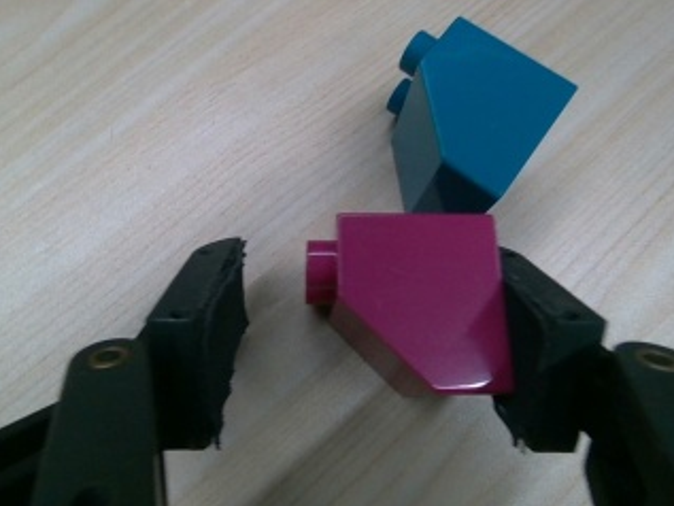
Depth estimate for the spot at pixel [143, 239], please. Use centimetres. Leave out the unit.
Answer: 11.3
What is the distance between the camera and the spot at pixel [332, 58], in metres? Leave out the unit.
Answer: 0.132
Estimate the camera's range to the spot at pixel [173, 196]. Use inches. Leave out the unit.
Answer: 4.6
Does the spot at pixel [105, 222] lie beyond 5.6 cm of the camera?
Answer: Yep
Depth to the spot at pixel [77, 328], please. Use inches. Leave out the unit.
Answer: 4.2
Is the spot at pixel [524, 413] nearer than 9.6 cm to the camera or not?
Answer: Yep
